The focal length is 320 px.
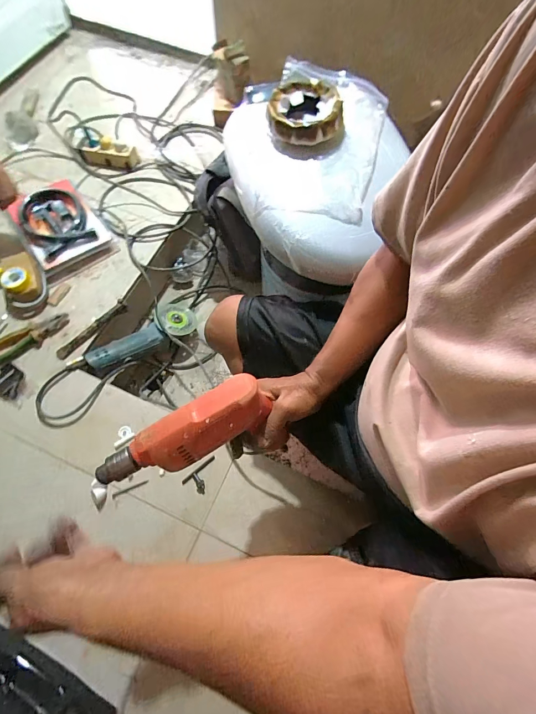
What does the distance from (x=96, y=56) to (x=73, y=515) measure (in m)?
1.466

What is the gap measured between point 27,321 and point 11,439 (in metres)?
0.264

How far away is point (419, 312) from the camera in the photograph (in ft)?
0.921

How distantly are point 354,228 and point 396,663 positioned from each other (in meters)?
0.497

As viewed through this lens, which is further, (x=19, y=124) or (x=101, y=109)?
(x=101, y=109)

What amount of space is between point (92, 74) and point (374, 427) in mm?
1430

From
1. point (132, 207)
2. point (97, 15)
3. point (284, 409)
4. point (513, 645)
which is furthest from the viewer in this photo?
point (97, 15)

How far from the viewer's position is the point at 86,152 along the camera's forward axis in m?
0.900

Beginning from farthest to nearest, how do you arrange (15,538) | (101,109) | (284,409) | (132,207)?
(101,109) → (132,207) → (15,538) → (284,409)

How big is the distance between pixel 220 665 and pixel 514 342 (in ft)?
0.966

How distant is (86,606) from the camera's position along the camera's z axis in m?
0.273

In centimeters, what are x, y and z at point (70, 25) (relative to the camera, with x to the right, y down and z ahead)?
(-71.5, -120.0, 116.7)

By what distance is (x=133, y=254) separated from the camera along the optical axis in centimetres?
82.1

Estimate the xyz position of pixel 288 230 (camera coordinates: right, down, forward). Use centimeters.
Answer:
(3.3, -19.9, 50.8)

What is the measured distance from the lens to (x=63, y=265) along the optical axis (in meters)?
0.777

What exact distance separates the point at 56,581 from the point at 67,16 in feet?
5.563

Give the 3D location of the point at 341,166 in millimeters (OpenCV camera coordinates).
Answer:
(118, -307, 521)

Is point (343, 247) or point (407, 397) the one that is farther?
point (343, 247)

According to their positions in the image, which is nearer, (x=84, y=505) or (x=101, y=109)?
(x=84, y=505)

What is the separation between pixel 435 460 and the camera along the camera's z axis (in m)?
0.261

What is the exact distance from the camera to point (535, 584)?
18.1 centimetres

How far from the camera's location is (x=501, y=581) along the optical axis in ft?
0.618

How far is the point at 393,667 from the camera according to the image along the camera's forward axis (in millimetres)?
190
